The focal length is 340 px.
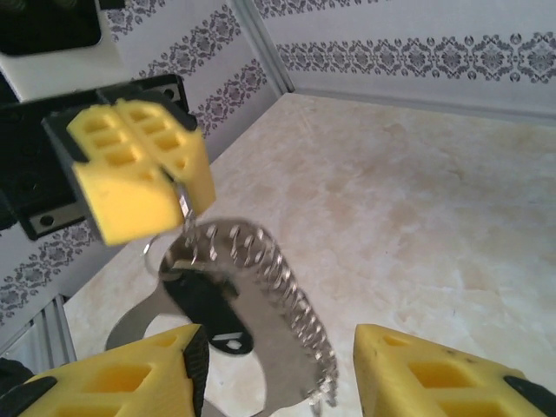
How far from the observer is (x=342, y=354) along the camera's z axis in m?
0.383

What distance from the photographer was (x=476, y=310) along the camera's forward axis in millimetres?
348

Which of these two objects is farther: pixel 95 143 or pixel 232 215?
pixel 232 215

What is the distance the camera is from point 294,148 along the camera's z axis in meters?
0.688

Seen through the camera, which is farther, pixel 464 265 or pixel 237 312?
pixel 464 265

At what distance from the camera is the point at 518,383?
0.201ft

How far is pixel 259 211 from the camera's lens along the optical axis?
61.1cm

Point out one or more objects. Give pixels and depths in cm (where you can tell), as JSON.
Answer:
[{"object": "key", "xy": [204, 304], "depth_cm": 13.8}, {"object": "keyring", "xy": [270, 348]}]

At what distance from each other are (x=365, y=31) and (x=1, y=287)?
0.851 meters

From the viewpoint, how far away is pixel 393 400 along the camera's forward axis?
0.063 metres

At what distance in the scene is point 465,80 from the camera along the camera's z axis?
20.93 inches

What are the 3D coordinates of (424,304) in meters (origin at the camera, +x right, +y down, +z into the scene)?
(0.162, 0.102, 0.377)

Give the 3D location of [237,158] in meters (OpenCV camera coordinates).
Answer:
(-0.091, -0.120, 0.766)

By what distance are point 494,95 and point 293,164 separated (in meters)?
0.343

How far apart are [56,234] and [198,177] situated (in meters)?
0.714

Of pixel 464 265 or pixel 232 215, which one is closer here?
pixel 464 265

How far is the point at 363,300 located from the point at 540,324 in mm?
172

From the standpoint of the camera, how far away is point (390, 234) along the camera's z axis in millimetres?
456
